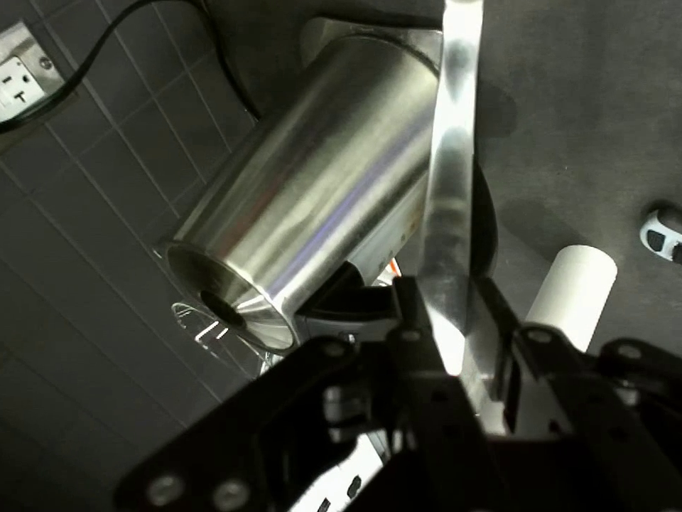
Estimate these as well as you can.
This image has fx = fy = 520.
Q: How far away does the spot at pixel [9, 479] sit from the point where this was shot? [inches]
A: 19in
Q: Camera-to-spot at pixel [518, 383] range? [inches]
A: 5in
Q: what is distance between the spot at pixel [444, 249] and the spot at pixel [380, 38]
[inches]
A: 11in
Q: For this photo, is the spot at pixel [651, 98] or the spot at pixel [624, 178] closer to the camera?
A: the spot at pixel [651, 98]
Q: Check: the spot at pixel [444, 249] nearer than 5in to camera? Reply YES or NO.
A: NO
